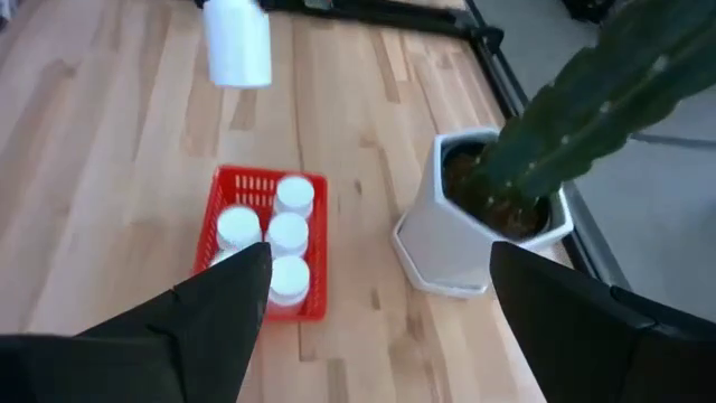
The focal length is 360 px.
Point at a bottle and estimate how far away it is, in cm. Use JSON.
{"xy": [237, 28], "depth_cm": 21.8}
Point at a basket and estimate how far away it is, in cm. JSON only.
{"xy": [242, 185], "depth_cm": 37.6}
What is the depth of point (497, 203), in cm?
31.1
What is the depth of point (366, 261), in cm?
40.8
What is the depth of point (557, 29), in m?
2.918
